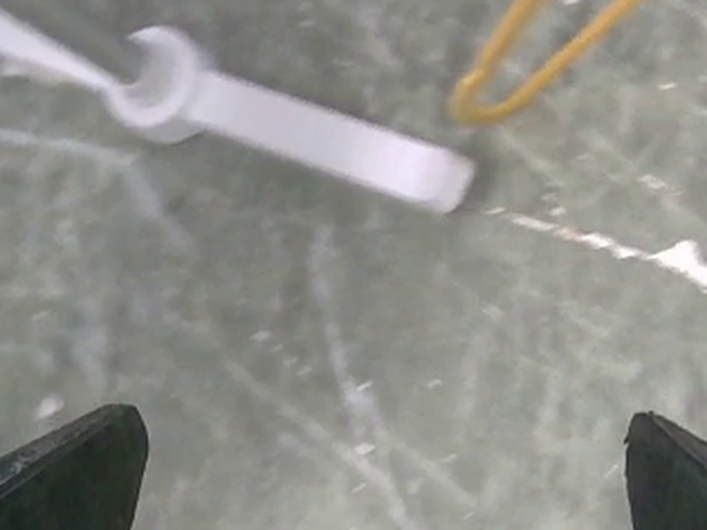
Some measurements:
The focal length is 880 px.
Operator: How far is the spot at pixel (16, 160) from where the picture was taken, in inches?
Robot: Somewhere near 22 in.
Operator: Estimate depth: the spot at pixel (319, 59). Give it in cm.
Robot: Around 49 cm.
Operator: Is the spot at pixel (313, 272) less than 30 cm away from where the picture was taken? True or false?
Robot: False
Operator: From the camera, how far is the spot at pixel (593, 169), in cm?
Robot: Approximately 43 cm.
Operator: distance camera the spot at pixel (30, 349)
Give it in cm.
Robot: Depth: 52 cm.
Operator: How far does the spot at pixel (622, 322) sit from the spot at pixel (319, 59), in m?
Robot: It comes to 0.22 m.
